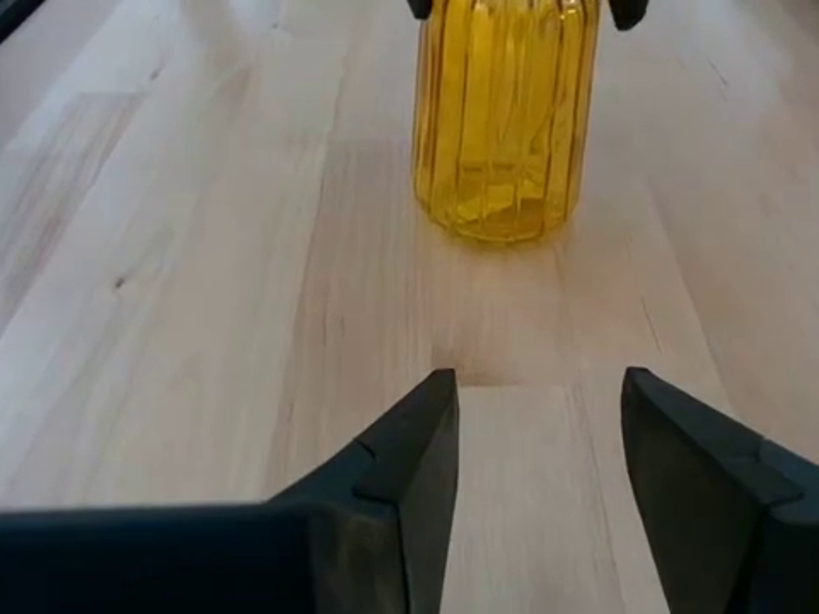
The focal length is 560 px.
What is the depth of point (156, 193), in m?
0.224
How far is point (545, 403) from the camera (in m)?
0.172
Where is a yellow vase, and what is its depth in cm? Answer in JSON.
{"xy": [507, 50], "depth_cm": 17.1}
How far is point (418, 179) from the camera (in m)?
0.211
